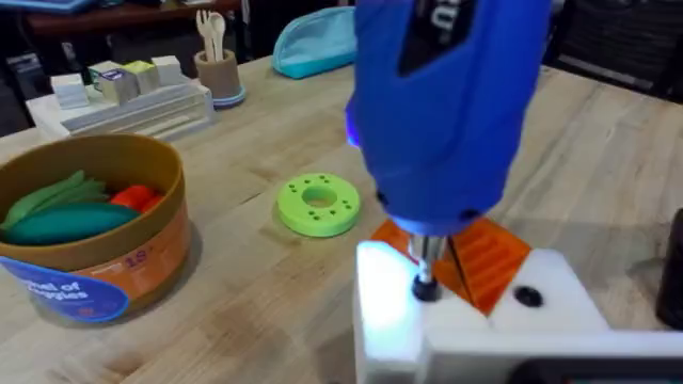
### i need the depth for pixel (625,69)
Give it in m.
Roughly 1.527 metres from the viewpoint.

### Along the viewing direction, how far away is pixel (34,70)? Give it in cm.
258.9 centimetres, roughly.

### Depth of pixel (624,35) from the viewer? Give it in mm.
1484 millimetres.

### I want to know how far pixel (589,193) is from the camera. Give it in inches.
19.1 inches, roughly.

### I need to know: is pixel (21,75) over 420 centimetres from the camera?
No

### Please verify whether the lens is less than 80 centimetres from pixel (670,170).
Yes

